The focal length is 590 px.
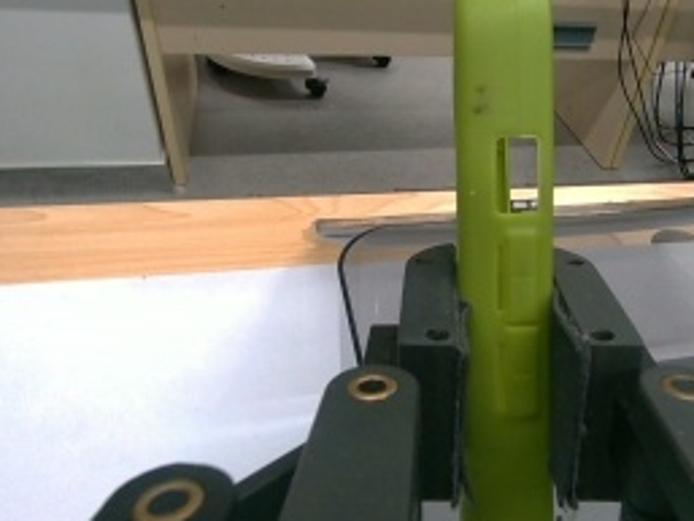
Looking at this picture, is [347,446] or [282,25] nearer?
[347,446]

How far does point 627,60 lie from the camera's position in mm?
1400

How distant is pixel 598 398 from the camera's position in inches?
2.92

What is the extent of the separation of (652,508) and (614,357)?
0.061 ft

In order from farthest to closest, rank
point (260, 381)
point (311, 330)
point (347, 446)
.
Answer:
point (311, 330) > point (260, 381) > point (347, 446)

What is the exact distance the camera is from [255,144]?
1.688 metres

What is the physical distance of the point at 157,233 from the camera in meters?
0.386

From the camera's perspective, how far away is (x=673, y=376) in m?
0.068

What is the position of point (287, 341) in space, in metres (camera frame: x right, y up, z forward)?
(-0.027, -0.039, 0.292)

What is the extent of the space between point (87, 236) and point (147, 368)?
13.9 centimetres

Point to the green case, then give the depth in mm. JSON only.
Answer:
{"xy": [506, 276], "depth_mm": 89}

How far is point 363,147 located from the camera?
168.6cm

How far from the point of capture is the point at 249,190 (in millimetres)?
1512

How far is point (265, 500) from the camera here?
7.0cm

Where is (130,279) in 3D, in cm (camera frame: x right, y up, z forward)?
(-11.0, -1.0, 32.5)

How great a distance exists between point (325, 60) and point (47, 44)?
3.475ft

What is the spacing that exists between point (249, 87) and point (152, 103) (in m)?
0.631

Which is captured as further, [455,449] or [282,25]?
[282,25]
